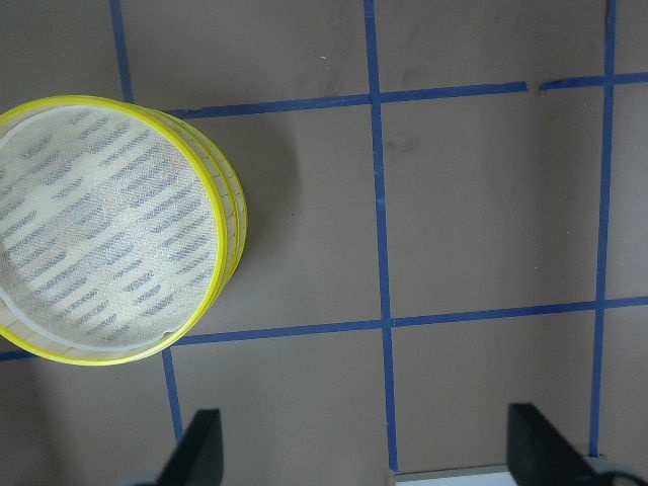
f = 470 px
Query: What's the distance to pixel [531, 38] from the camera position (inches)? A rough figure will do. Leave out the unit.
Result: 18
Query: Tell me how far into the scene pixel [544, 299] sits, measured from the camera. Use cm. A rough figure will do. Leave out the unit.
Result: 51
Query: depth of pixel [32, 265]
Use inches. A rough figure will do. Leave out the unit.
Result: 16
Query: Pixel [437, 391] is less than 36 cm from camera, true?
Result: No.
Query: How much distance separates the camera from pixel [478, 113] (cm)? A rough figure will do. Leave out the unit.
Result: 47
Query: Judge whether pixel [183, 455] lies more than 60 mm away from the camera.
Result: Yes.
